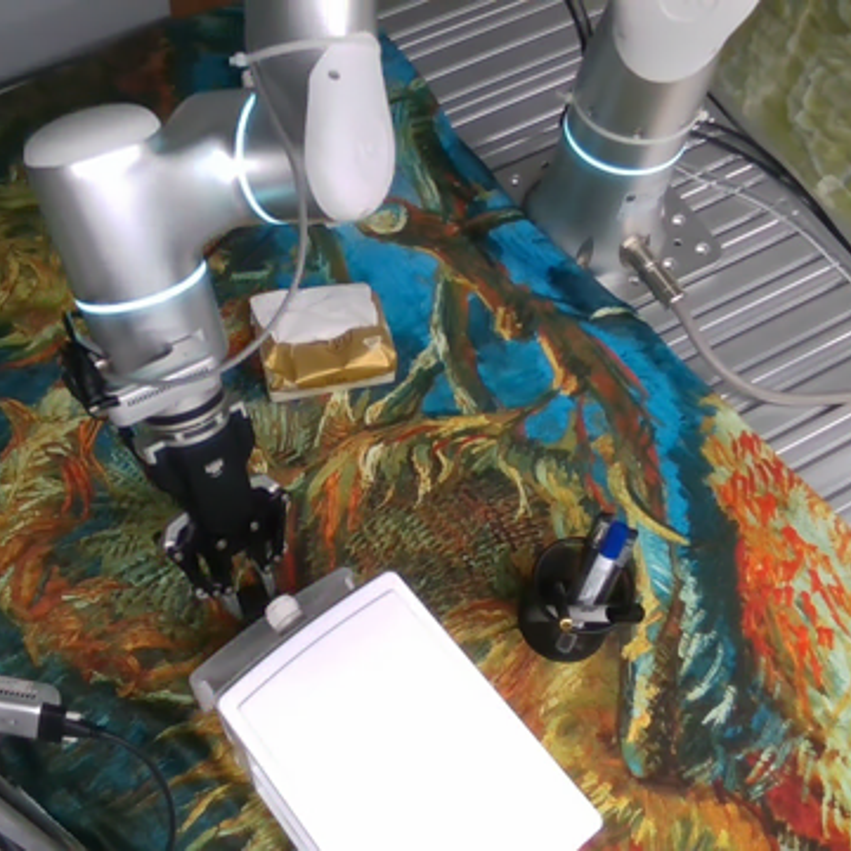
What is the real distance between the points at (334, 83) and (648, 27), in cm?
33.2
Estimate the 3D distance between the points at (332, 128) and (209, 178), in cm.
9.7
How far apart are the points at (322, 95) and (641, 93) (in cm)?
38.0
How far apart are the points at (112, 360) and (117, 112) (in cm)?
18.2
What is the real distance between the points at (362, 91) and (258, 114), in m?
0.076
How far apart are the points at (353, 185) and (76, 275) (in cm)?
20.5
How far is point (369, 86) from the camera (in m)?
0.771
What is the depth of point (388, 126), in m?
0.794
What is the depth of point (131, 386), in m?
0.809
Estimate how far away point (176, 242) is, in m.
0.770
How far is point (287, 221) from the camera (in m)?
0.815
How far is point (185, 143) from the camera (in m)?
0.760
